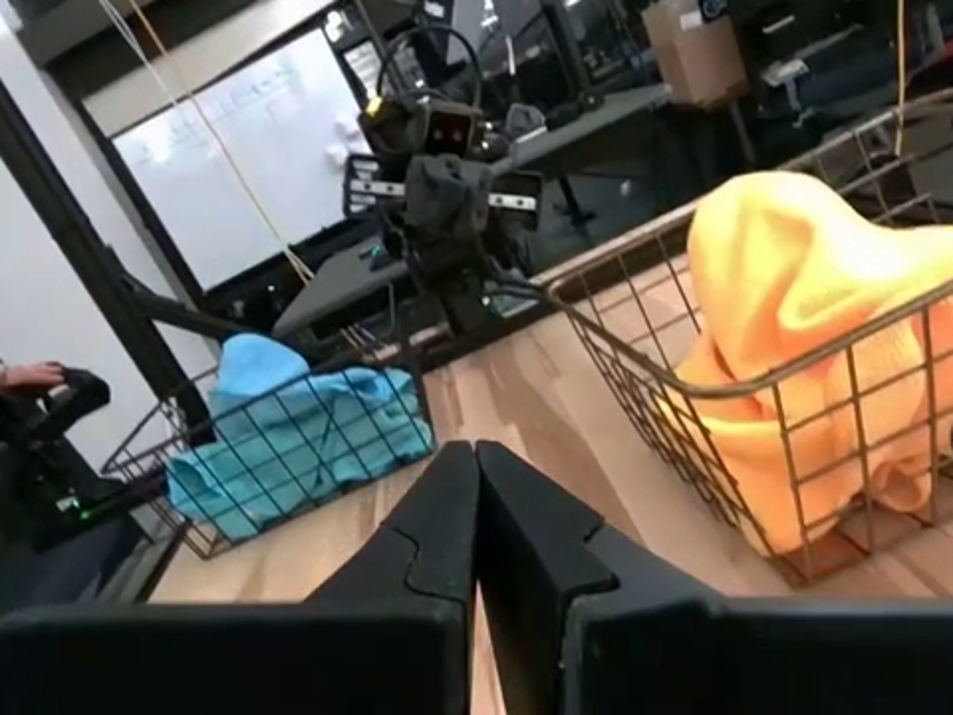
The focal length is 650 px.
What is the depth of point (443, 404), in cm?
66.7
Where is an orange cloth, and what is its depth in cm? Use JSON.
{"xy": [801, 269], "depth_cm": 30.4}
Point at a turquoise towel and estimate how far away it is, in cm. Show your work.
Location: (316, 433)
Edge pixels: (169, 470), (389, 369)
Span in the image = √((389 − 169)² + (470 − 369)²) = 242 px
Real span ≈ 21.2 cm
Depth = focal length × real span / span in the image = 650 × 21.2 / 242 = 56.9 cm
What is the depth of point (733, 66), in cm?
230.4
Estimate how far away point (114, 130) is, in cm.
342.3
